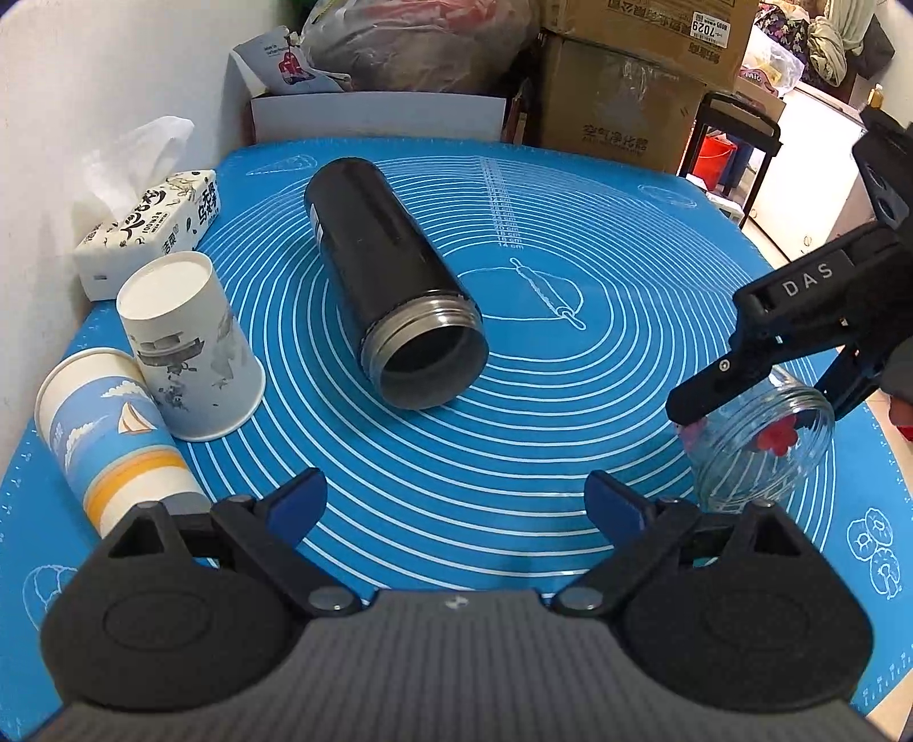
Question: Were both items moved onto the same ray from the camera without changing their distances, which would be the occluded one, the cup or the tissue pack?
Answer: the tissue pack

Question: If the robot visits the cup first and then the tissue pack, which way does it travel between them, left or right?
Answer: left

Question: After rotating the image 180 degrees, is the cup on the right or left of the black flask?
Answer: left

Question: Should a rope on the tissue pack be pulled leftwards to centre it in the frame?
Answer: no

